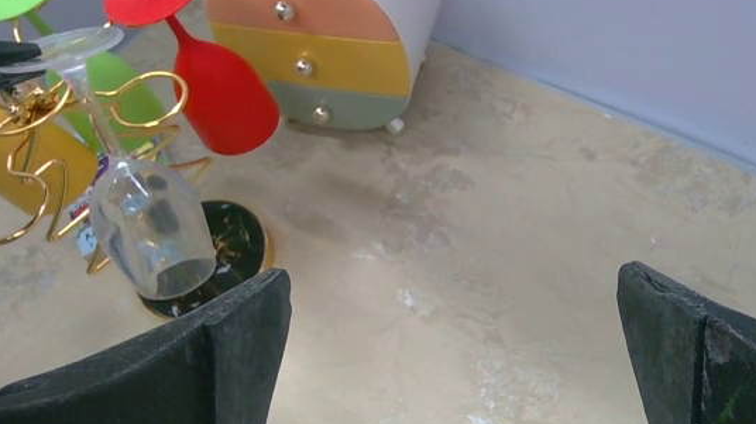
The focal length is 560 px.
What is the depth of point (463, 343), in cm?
58.2
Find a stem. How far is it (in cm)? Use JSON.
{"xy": [75, 76], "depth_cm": 32.7}
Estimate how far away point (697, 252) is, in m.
0.617
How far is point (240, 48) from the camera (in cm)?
62.1
